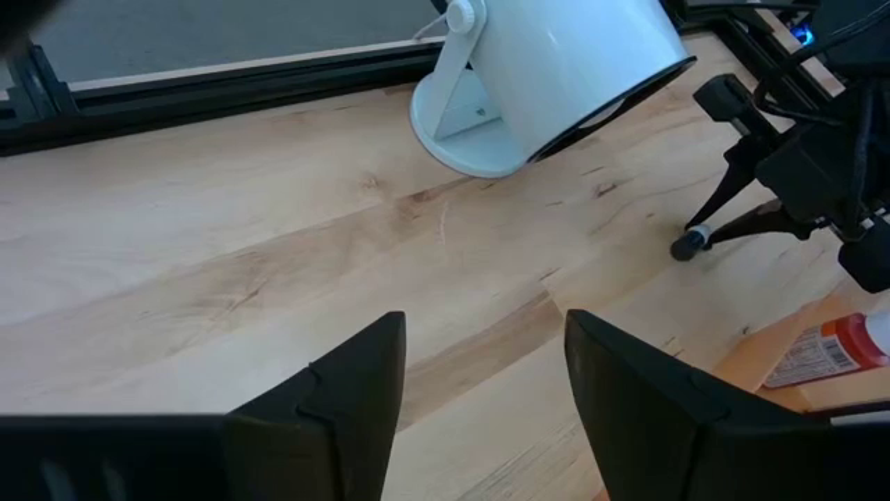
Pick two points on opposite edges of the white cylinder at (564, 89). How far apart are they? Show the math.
Physical span ≈ 17.0 cm
Endpoints: (415, 89), (655, 89)
Apparent span = 655 − 415 = 240 px
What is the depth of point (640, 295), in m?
0.342
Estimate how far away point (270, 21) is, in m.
0.326
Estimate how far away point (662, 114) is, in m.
0.465
